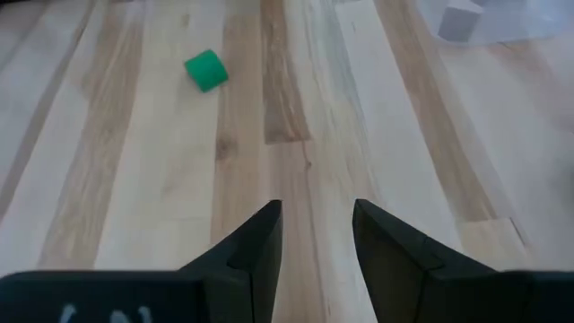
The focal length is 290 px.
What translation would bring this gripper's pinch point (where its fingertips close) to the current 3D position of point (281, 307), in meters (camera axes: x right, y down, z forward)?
(-0.016, 0.076, 0.077)

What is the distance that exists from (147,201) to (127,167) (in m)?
0.042

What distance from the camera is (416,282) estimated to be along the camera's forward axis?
2.39 inches

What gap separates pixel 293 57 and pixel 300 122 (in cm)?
8.4

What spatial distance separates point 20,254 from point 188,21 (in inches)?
11.32

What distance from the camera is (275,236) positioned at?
0.279 feet

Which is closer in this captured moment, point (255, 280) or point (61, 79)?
point (255, 280)

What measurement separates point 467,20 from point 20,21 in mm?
543

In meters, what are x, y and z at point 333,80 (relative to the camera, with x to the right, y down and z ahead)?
(0.042, -0.079, 0.278)

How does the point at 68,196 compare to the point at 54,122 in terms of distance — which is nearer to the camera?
the point at 68,196

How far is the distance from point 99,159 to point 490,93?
1.165 ft

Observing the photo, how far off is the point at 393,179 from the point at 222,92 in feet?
0.585

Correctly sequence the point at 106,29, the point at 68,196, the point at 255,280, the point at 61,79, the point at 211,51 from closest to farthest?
the point at 255,280 → the point at 68,196 → the point at 211,51 → the point at 61,79 → the point at 106,29

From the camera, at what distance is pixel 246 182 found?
0.233 m

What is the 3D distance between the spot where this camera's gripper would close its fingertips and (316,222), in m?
0.106

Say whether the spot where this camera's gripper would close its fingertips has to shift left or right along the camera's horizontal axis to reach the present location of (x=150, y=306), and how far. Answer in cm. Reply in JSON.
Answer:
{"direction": "left", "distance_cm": 2.7}

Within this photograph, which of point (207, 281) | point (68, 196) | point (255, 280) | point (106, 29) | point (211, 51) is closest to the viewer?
point (207, 281)

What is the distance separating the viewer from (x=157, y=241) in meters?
0.215

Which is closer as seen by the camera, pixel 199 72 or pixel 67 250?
pixel 67 250

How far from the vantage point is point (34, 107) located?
0.300m

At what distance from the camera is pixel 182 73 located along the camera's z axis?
30.4 cm

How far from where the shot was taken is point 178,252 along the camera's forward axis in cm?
21.0

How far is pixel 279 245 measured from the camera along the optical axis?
0.095 meters

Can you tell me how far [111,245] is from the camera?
21.8 centimetres

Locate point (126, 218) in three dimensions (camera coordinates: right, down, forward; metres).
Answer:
(-0.130, 0.045, 0.227)

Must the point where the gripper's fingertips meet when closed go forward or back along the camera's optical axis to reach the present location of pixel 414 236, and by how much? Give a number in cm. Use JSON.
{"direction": "back", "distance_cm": 3.6}

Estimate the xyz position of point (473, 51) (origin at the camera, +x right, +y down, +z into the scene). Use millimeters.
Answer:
(180, -108, 278)
